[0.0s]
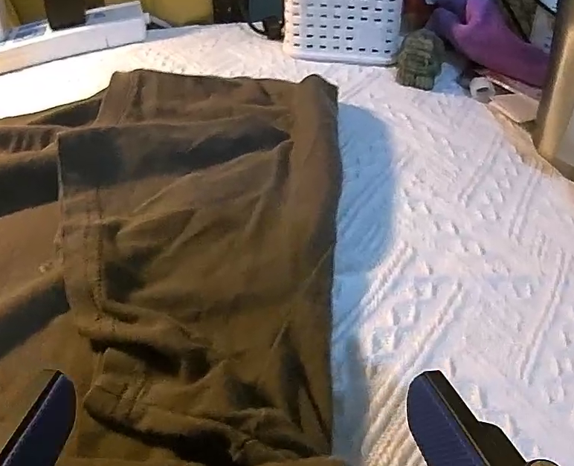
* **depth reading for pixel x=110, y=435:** 5.6 inches.
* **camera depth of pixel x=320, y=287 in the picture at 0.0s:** 7.3 inches.
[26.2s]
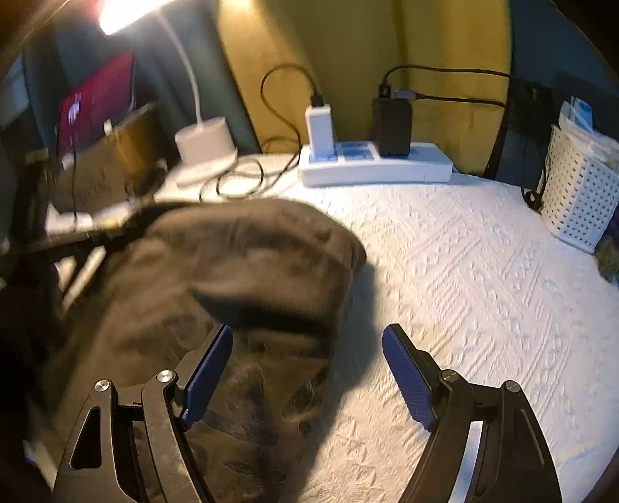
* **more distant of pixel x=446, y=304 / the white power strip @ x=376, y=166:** The white power strip @ x=376, y=166.
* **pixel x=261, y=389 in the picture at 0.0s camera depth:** 5.9 inches.
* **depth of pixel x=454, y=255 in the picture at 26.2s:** 6.9 inches.
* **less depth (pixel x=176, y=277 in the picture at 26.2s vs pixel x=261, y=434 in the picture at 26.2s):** Pixel x=261, y=434 in the picture at 26.2s.
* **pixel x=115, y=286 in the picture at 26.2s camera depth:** 6.8 inches.
